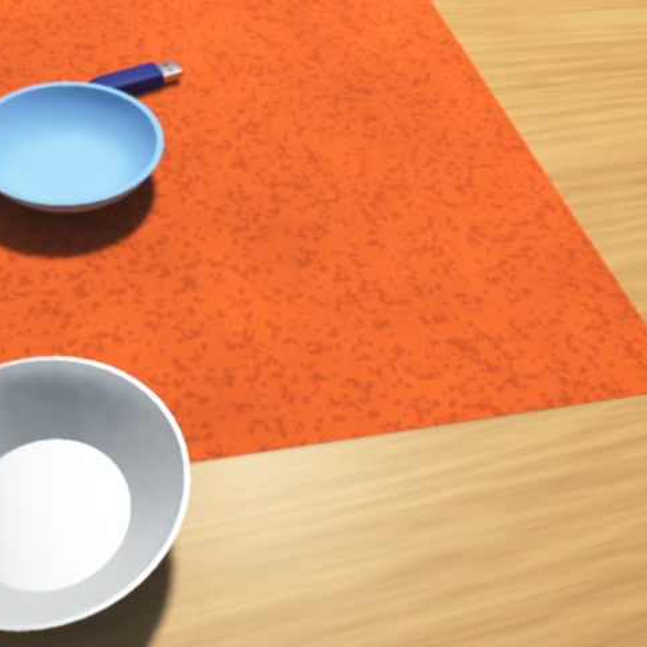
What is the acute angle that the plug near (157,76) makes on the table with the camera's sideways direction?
36 deg
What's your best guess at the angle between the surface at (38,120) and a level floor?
44 deg
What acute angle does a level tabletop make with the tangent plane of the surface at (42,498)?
0 deg
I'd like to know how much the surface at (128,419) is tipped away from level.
51 deg
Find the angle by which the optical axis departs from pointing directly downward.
40 deg
